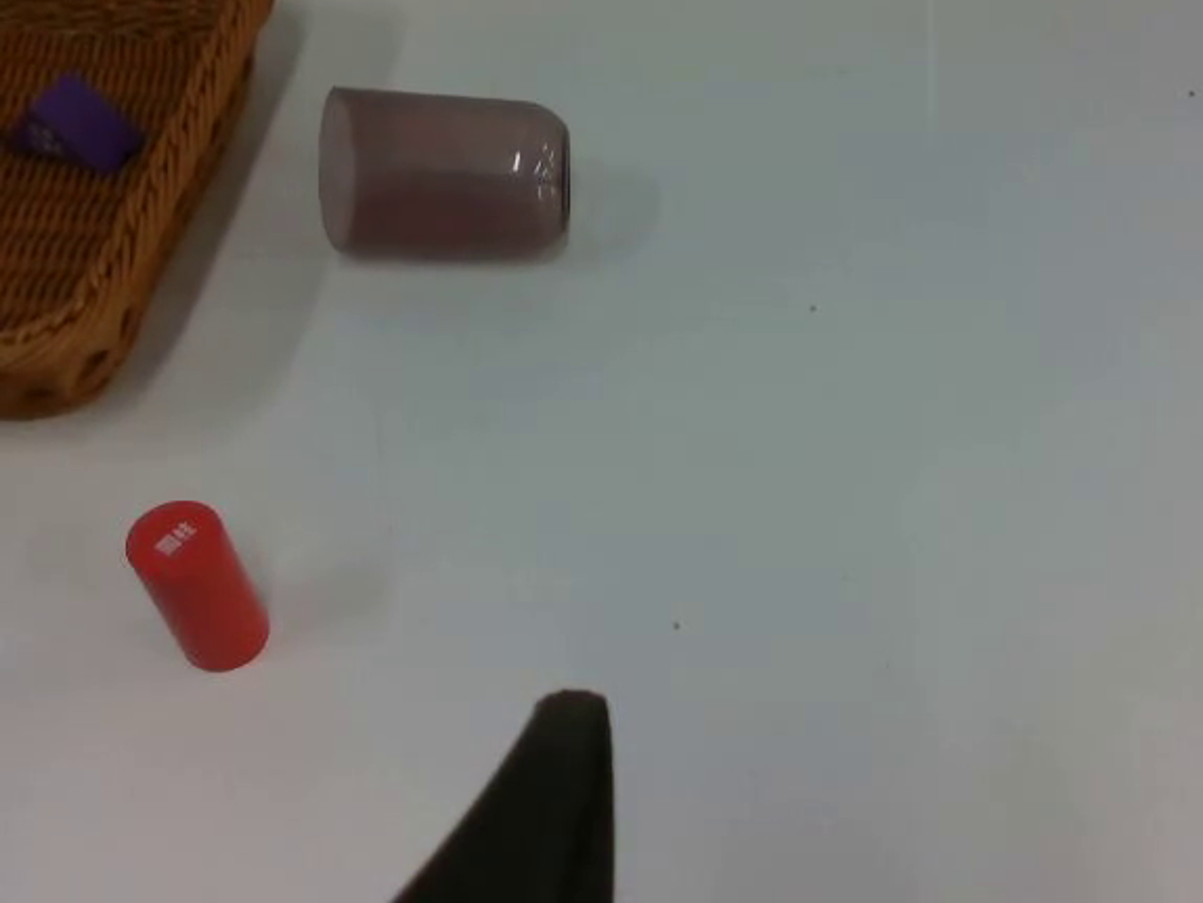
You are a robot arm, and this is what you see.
* **the translucent purple cup vs the red cylinder nearer:** the red cylinder
* **the translucent purple cup width (real):** 10.1 centimetres
